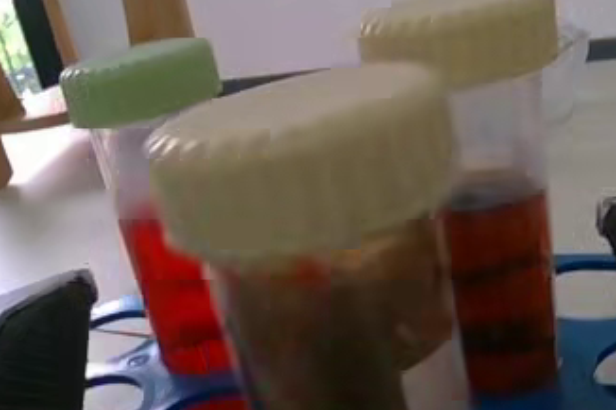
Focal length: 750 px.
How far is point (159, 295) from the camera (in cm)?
17.0
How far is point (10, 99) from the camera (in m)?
0.594
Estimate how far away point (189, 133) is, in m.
0.075
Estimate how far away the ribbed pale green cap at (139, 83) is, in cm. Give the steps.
Real span: about 3.4 cm
Edge pixels: (66, 105), (215, 62)
Apparent span = sqrt((215 - 66)^2 + (105 - 62)^2) = 155 px
Depth = focal length * real span / apparent span = 750 * 3.4 / 155 = 16.5 cm
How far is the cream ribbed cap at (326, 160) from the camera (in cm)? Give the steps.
Real span: about 3.2 cm
Edge pixels: (155, 192), (453, 138)
Apparent span = sqrt((453 - 155)^2 + (192 - 138)^2) = 303 px
Depth = focal length * real span / apparent span = 750 * 3.2 / 303 = 7.9 cm
